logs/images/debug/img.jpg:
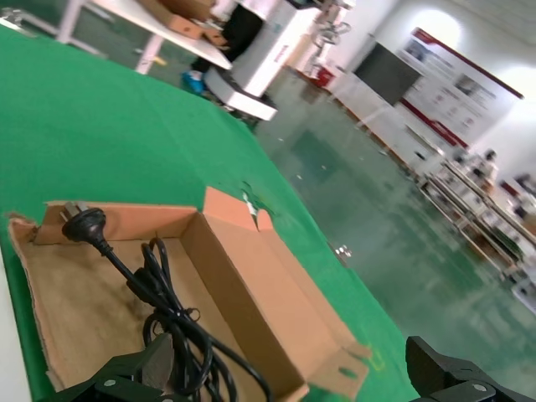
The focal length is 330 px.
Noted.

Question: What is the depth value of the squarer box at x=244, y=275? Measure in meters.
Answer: about 0.39m

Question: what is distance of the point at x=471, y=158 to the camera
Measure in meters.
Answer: about 5.52m

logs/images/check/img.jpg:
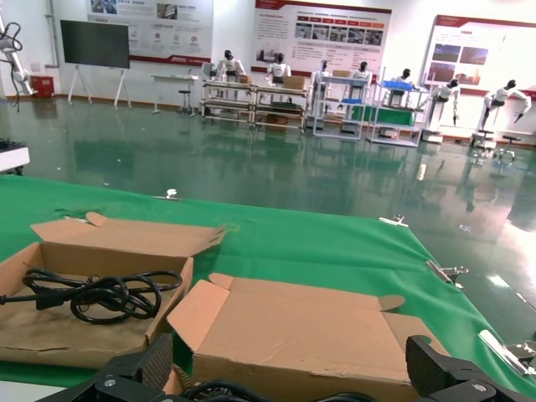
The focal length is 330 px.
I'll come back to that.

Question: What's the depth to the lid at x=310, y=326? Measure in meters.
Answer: about 0.42m

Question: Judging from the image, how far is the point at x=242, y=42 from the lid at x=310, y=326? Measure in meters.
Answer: about 6.58m

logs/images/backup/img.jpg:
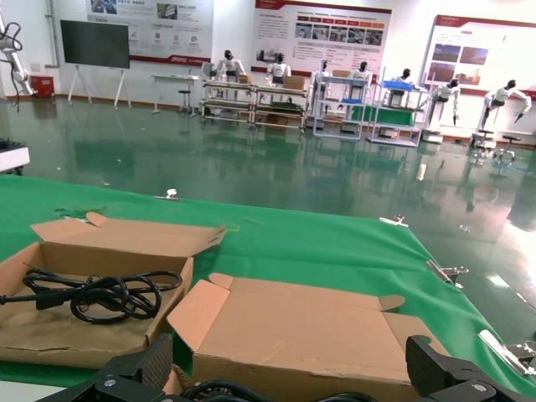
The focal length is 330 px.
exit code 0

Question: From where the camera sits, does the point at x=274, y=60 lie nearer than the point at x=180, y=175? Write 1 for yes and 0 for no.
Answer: 0

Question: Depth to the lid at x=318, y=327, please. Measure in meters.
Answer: about 0.42m

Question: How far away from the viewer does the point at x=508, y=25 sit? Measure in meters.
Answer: about 5.70m

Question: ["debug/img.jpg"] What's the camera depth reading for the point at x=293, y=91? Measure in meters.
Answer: about 5.80m

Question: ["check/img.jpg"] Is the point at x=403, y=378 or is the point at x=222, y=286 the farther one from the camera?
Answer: the point at x=222, y=286

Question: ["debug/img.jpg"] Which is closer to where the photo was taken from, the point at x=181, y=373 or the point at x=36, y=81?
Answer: the point at x=181, y=373

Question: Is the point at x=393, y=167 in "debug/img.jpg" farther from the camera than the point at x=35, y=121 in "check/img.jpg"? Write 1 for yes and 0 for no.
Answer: 1

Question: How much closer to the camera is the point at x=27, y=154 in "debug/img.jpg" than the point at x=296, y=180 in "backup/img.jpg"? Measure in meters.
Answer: 3.51m

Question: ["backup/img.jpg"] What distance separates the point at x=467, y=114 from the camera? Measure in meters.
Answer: about 6.14m

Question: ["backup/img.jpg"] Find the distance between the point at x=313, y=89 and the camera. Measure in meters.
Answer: about 6.05m

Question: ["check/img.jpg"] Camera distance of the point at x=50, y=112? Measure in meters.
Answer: about 5.66m

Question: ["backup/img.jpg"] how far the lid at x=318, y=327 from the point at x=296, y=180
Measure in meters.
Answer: about 3.51m

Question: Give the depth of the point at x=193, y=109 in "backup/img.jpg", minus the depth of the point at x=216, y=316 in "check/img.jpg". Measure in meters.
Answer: 6.12m

